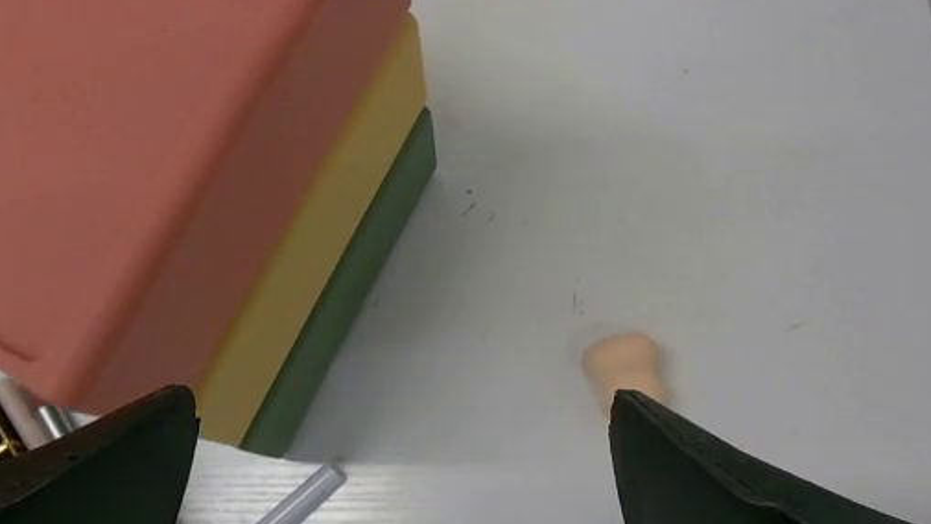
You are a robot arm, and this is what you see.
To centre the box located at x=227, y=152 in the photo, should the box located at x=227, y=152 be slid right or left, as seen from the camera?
right
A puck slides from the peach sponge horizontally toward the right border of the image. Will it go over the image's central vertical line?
no
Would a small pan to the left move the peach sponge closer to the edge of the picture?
yes
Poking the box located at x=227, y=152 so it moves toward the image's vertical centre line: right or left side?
left
